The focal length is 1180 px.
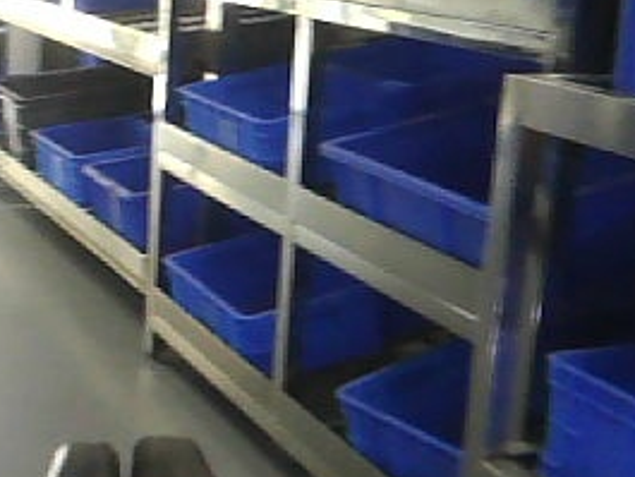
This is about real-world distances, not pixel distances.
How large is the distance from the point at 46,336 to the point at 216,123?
0.801 meters

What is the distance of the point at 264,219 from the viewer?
228.5 cm

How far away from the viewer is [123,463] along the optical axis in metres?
2.151

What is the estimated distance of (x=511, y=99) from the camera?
149.7 centimetres

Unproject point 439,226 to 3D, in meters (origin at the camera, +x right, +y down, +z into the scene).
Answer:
(0.180, -0.018, 1.822)

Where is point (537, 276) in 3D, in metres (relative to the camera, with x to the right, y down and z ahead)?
(0.277, 0.049, 1.579)

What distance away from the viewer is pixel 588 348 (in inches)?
64.74

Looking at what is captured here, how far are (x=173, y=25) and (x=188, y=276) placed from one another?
58.4 centimetres

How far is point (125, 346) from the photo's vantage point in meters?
2.884

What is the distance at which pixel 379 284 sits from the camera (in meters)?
1.947

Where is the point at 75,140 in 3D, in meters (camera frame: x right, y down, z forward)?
(-0.754, -0.311, 3.645)

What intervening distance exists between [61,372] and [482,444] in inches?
52.63

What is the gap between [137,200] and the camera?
9.544 ft

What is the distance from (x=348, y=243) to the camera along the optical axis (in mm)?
2024

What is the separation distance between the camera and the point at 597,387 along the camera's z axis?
149.8cm

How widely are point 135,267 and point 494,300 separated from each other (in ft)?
5.088
